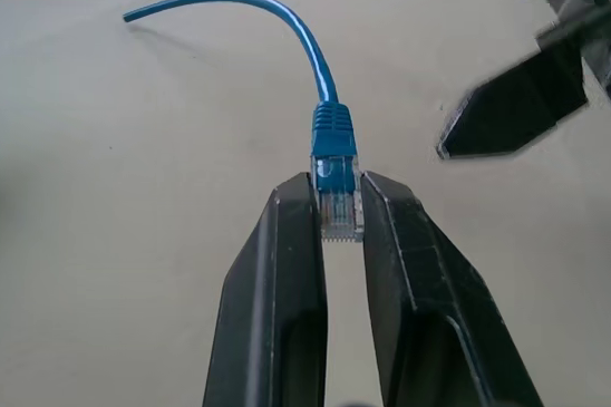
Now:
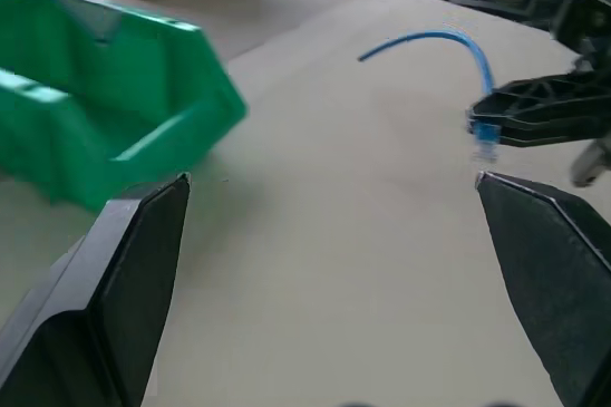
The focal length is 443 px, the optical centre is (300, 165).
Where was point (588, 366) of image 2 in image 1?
on the gripper
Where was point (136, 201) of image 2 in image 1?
on the gripper
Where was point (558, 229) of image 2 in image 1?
on the gripper
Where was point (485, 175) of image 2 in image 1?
on the gripper
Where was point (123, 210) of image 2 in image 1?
on the gripper
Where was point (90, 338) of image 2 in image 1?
on the gripper
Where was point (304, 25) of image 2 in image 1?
out of view
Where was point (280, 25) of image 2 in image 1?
out of view
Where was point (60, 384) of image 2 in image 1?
on the gripper
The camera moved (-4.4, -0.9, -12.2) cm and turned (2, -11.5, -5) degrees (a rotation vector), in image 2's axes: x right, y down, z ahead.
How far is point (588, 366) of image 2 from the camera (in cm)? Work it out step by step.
Same point in image 1: it moves with the camera, so can't triangulate
Depth by eye ≈ 6.7 cm
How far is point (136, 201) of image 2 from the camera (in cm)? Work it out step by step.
Same point in image 1: it moves with the camera, so can't triangulate
Depth by eye ≈ 7.9 cm
